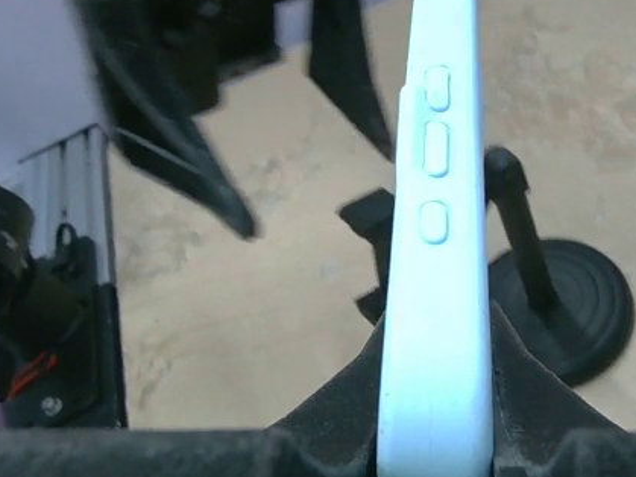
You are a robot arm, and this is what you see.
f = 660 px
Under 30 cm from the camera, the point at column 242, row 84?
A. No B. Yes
A. No
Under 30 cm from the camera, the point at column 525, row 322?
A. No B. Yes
A. No
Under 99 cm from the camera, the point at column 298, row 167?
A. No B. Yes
B. Yes
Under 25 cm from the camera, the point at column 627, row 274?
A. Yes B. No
B. No
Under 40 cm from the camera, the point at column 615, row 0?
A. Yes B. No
B. No
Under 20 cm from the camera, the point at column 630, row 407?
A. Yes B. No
B. No
